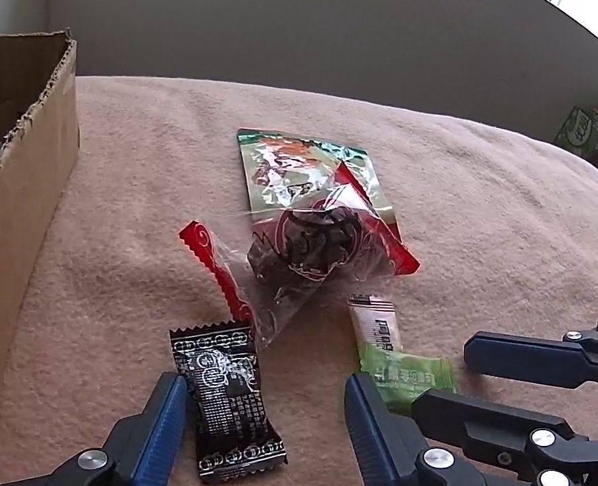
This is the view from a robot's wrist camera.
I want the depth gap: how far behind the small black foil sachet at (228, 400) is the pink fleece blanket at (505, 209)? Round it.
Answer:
5 inches.
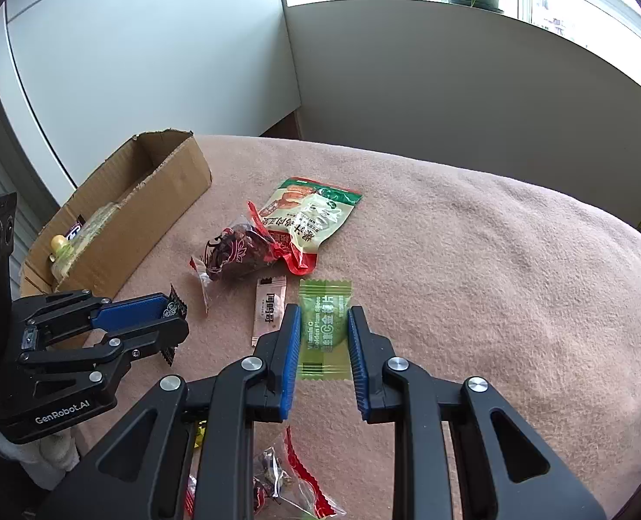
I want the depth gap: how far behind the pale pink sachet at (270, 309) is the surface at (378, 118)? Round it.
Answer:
18 inches.
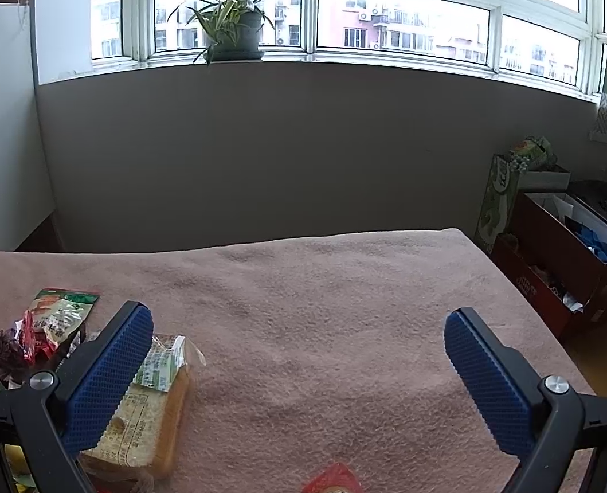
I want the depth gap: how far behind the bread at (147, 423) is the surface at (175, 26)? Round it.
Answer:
40 inches.
